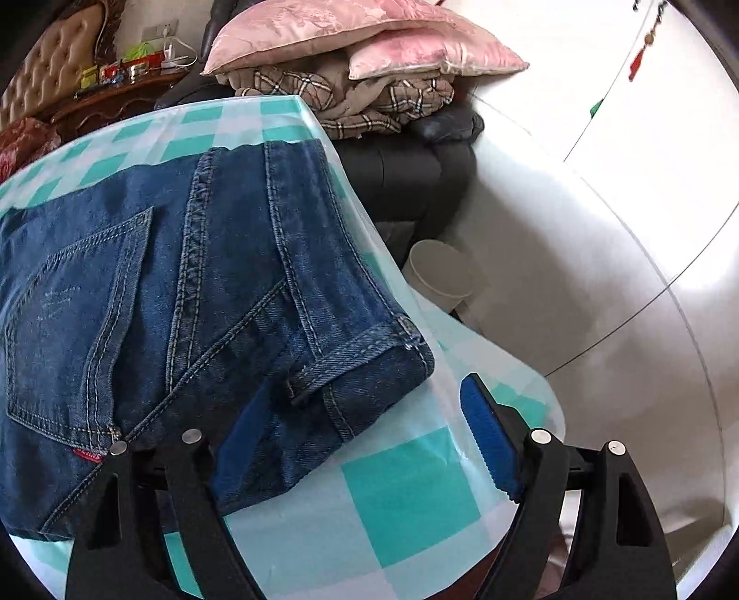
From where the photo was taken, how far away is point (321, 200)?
0.498 feet

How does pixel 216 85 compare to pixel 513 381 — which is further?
pixel 216 85

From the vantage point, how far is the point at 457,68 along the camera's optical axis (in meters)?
0.526

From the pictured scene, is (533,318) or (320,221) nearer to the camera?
(320,221)

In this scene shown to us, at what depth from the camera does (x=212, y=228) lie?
0.123 m

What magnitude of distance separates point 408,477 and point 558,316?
0.740 m

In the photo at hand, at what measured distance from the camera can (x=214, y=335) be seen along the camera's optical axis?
103 millimetres

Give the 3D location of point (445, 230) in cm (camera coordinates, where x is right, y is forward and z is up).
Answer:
(25.9, 95.2, 26.7)

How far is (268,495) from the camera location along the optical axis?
9.4cm

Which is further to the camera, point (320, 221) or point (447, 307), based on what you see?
point (447, 307)

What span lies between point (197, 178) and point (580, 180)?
76.1 centimetres

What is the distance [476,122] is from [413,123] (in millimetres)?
204

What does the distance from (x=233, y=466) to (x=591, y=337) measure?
0.794 meters

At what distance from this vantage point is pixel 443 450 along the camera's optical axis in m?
0.126

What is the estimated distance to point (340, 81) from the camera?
51.8cm

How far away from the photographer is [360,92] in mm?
543

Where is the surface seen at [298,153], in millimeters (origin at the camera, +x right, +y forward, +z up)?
(-48, 163, 100)
